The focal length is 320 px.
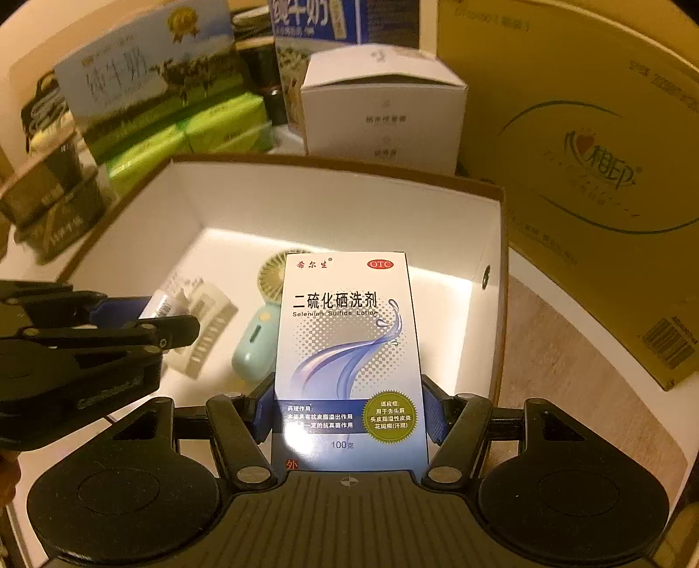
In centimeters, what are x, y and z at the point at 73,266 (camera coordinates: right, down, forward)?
(-24.8, -3.3, 21.7)

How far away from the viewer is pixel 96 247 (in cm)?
23.9

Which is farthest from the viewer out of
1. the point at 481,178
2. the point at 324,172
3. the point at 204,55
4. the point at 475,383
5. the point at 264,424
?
the point at 204,55

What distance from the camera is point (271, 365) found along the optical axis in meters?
0.263

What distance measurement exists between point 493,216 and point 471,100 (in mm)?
136

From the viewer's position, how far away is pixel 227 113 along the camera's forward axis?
1.324 feet

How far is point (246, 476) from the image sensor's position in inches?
2.22

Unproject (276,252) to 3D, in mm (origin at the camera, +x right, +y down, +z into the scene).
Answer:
(-78, -55, 350)

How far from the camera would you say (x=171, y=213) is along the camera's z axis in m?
0.325

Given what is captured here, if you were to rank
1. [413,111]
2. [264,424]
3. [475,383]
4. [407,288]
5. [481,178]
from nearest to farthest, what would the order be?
[264,424] → [407,288] → [475,383] → [413,111] → [481,178]

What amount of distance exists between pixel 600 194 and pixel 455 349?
192mm

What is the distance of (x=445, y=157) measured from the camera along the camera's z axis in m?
0.256

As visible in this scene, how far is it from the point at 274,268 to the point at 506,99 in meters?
0.268

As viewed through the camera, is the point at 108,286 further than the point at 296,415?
Yes

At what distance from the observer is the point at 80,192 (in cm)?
37.8

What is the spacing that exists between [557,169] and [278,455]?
0.987 ft

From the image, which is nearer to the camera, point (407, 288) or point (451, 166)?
point (407, 288)

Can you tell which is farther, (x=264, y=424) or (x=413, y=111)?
(x=413, y=111)

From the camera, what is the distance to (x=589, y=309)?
0.919ft

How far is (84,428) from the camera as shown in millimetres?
240

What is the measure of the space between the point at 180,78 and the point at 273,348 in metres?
0.426

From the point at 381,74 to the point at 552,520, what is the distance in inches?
10.31

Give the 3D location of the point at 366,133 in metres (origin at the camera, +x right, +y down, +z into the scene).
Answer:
(0.015, -0.136, 0.238)
